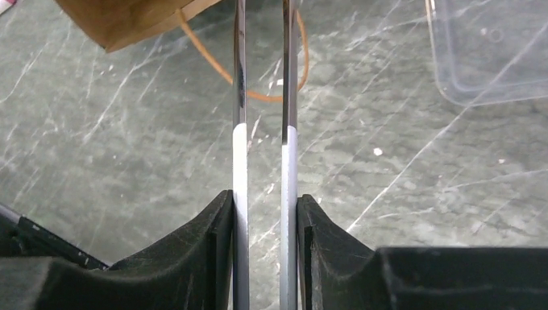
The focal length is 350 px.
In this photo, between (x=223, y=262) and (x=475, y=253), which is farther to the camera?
(x=223, y=262)

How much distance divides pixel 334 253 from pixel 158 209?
329mm

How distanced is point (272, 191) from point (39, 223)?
0.999 feet

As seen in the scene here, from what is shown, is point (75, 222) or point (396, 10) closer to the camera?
point (396, 10)

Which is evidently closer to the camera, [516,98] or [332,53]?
[516,98]

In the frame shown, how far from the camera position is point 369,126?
0.311 meters

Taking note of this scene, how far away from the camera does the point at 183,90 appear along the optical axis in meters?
0.371

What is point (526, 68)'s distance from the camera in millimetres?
273

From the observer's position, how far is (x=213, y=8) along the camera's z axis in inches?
14.32

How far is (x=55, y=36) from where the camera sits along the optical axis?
43.0 cm

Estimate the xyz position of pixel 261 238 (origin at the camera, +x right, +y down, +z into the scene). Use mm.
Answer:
(-12, 81, 340)

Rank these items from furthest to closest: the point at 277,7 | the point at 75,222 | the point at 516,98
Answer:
the point at 75,222
the point at 277,7
the point at 516,98

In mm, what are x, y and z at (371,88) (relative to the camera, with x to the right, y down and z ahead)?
(88, -60, 311)

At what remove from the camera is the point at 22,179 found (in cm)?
44.0

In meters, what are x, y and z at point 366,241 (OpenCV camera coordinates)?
(0.082, 0.077, 0.309)

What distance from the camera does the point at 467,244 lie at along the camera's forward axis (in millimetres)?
283

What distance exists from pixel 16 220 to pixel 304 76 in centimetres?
40.0

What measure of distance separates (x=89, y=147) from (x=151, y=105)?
3.77 inches

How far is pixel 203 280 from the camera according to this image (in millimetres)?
81

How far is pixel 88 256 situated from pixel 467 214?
1.310 feet

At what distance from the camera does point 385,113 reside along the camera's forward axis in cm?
30.7

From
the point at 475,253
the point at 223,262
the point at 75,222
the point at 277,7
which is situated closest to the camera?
the point at 475,253

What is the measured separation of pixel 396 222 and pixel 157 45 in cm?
30.5
